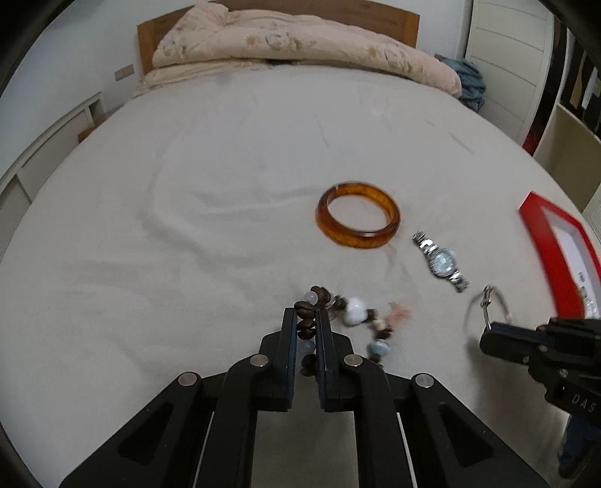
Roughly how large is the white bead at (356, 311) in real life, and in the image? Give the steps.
Physical size ≈ 1.8 cm
Opposite edges: (352, 325), (360, 299)
Size in the image = √((360 − 352)² + (325 − 299)²) = 27 px
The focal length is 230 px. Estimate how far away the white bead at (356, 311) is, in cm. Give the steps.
Distance = focal length × physical size / size in the image = 230 × 1.8 / 27 = 15.3 cm
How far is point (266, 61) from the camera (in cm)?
77.7
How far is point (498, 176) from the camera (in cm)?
29.6
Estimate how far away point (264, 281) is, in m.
0.16
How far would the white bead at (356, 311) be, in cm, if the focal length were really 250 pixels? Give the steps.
Distance = focal length × physical size / size in the image = 250 × 1.8 / 27 = 16.7 cm
